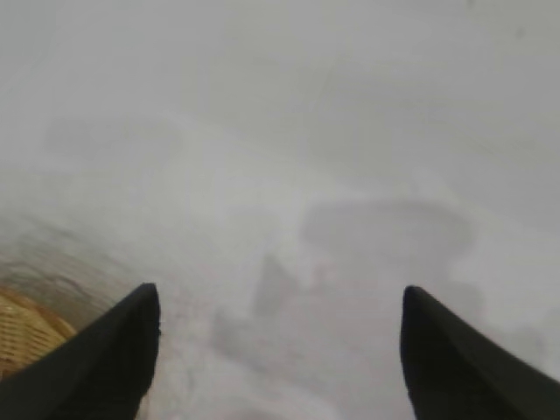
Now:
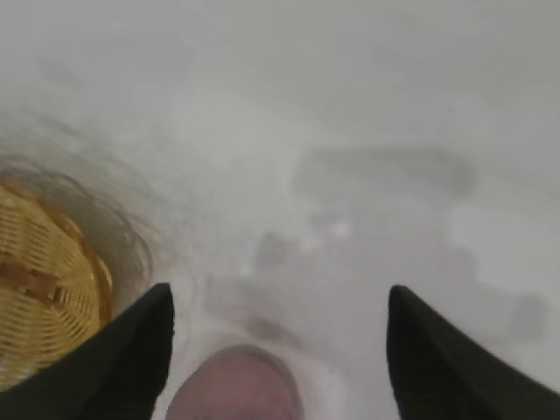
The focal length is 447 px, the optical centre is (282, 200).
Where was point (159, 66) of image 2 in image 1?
[148, 168]
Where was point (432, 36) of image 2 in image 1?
[393, 123]
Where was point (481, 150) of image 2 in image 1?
[451, 223]
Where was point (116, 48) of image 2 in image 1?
[108, 155]
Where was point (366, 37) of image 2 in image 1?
[333, 128]
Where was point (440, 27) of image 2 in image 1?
[399, 115]
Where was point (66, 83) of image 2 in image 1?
[63, 190]
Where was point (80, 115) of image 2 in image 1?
[77, 219]
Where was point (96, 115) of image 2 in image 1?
[91, 217]
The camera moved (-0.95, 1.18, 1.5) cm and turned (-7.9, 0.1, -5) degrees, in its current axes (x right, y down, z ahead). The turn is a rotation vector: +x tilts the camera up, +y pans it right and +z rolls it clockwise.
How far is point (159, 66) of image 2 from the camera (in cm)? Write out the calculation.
Match in image 1: (148, 168)
Lens distortion: small
Without the rotation = (148, 168) rotated by (7.9, -0.1, 5) degrees = (150, 93)
Disparity in y = 93 - 66 = 27 px
Pixels from centre = 93 - 200 = -107 px
Depth = (focal length * move down - pixels from centre * move ahead) / disparity = (447 * 1.18 - (-107) * 1.5) / 27 = (527.46 - (-160.5)) / 27 = 687.96 / 27 = 25.5 cm
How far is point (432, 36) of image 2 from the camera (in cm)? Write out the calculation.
Match in image 1: (393, 123)
Lens distortion: small
Without the rotation = (393, 123) rotated by (7.9, -0.1, 5) degrees = (405, 68)
Disparity in y = 68 - 36 = 32 px
Pixels from centre = 68 - 200 = -132 px
Depth = (focal length * move down - pixels from centre * move ahead) / disparity = (447 * 1.18 - (-132) * 1.5) / 32 = (527.46 - (-198)) / 32 = 725.46 / 32 = 22.7 cm
